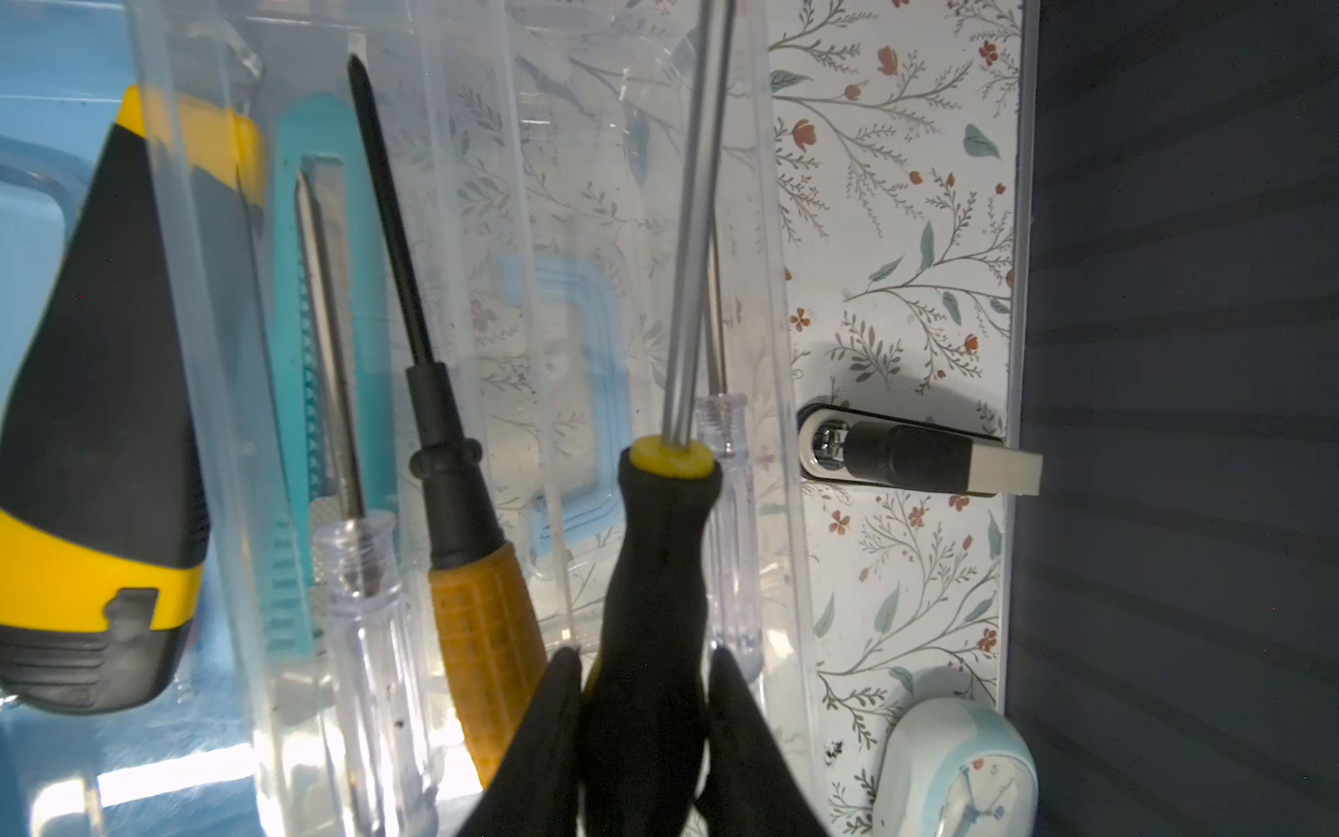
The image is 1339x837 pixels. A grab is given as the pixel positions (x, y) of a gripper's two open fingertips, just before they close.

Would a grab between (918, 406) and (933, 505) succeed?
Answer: Yes

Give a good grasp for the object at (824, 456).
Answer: [[925, 504], [939, 414]]

